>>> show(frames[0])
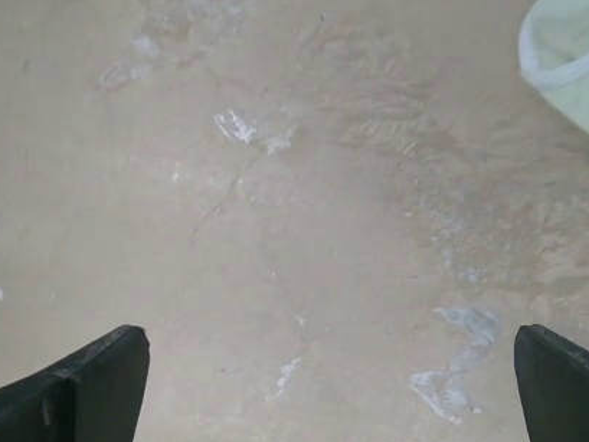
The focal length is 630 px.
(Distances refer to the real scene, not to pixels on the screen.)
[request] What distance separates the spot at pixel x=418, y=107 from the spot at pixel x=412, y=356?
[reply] Approximately 0.123 m
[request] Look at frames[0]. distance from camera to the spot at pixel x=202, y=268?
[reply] Approximately 0.345 m
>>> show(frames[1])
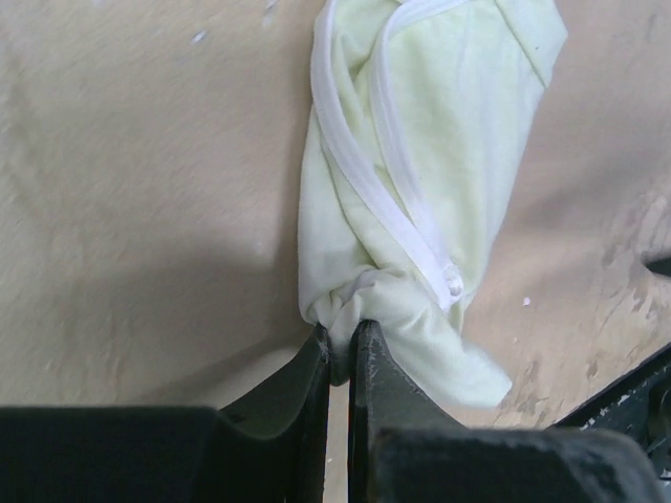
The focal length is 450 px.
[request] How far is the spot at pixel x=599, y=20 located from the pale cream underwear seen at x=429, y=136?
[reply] Approximately 0.123 m
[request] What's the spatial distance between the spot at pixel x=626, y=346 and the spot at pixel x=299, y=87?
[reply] Approximately 0.302 m
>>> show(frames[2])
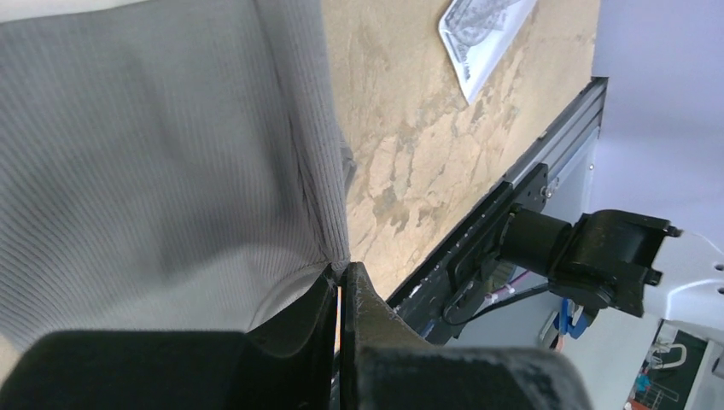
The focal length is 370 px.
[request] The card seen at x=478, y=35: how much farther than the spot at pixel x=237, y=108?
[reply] Approximately 0.113 m
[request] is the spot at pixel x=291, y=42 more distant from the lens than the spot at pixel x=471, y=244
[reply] No
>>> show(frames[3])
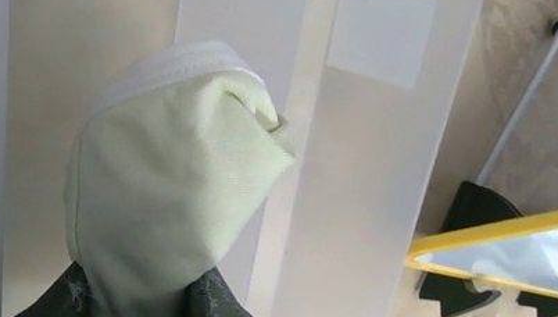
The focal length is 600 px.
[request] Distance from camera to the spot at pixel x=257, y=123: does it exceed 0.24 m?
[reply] No
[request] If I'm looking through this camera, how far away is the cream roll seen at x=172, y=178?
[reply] Approximately 0.113 m
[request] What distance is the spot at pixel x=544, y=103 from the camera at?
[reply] Approximately 0.374 m
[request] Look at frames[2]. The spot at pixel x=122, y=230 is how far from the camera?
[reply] Approximately 0.150 m
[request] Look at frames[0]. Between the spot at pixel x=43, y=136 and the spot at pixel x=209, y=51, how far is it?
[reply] Approximately 0.114 m
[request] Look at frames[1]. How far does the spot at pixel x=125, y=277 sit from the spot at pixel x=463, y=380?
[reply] Approximately 0.112 m
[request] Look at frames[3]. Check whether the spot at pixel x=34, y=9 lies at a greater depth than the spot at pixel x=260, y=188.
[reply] Yes
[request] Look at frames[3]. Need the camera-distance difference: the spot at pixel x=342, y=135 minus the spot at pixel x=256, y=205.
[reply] Approximately 0.124 m
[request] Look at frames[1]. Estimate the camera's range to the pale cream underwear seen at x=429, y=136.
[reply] Approximately 0.158 m
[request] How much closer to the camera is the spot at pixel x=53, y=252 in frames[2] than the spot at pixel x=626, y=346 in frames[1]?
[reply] 0.169 m
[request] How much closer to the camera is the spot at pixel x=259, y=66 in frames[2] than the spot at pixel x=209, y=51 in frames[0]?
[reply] 0.182 m
